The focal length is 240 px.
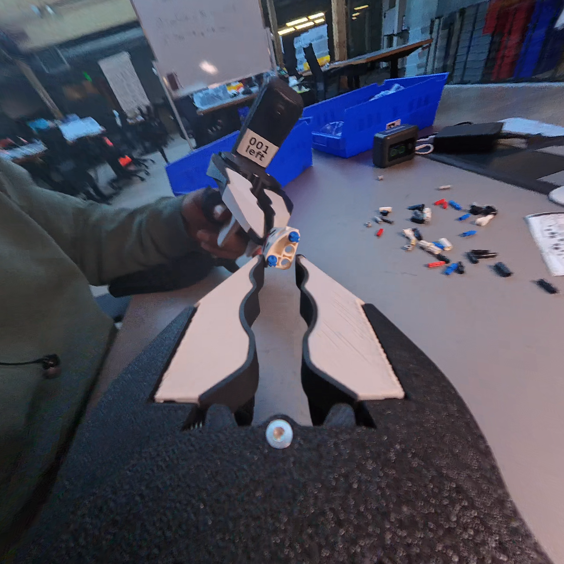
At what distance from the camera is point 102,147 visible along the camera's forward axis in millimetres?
3546

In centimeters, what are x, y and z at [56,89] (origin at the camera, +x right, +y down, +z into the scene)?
(-421.5, -359.0, 441.8)

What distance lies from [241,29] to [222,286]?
265.5 centimetres

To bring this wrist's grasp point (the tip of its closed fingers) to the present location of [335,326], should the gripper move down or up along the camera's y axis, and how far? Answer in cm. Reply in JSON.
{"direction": "down", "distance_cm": 3.0}

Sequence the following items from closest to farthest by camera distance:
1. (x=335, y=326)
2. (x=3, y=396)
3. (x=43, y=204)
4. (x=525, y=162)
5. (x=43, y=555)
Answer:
(x=43, y=555), (x=335, y=326), (x=3, y=396), (x=43, y=204), (x=525, y=162)

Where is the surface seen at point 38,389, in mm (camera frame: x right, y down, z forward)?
(-208, 92, 202)

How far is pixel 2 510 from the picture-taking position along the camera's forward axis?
0.520ft

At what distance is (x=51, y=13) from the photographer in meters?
4.029

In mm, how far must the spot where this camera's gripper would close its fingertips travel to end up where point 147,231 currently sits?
245

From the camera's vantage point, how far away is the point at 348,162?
0.559m

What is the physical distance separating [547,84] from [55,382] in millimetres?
5022

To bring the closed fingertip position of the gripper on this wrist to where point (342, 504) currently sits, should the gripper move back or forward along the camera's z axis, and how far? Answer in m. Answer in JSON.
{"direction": "back", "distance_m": 0.110}

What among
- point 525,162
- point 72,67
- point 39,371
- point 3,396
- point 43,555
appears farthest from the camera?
point 72,67

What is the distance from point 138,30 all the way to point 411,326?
6937 millimetres

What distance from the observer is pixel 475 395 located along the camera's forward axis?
167mm

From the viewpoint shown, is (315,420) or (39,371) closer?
(315,420)

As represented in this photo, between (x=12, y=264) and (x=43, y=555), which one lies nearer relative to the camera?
(x=43, y=555)

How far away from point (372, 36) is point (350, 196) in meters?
6.866

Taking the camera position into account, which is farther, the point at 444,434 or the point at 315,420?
the point at 315,420

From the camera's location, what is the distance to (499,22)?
3.291m

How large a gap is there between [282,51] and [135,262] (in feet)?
22.037

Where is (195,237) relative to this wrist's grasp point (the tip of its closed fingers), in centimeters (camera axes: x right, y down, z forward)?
(-11.0, -4.3, 15.0)

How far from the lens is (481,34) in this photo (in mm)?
3537

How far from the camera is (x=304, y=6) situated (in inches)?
191.72

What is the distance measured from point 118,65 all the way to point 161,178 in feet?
7.553

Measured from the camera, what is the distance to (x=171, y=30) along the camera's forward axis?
174.7cm

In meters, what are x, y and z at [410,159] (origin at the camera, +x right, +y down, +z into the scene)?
(0.267, -0.253, 0.490)
